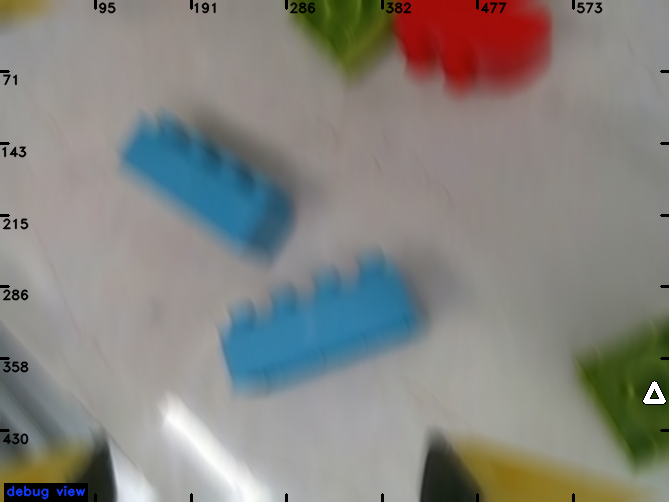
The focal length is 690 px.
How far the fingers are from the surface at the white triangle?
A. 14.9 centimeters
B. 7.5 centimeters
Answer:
A.
